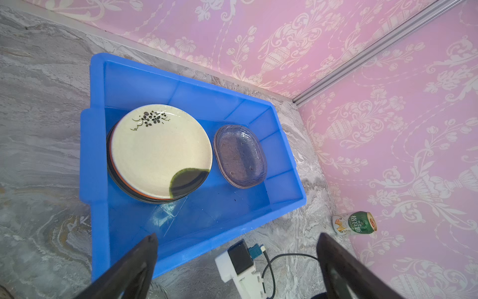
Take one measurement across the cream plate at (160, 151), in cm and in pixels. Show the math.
Real size ≈ 14.9 cm
Edge pixels: (152, 104), (166, 199)
Apparent size = √((166 - 152)² + (199 - 104)²) = 96 px
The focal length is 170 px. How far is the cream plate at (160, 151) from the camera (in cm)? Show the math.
Depth = focal length · real size / apparent size = 170 · 14.9 / 96 = 26.4 cm
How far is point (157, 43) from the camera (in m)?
0.397
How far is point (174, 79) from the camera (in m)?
0.262
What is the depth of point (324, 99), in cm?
76.4
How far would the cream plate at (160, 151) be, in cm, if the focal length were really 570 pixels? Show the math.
Depth = focal length · real size / apparent size = 570 · 14.9 / 96 = 88.5 cm
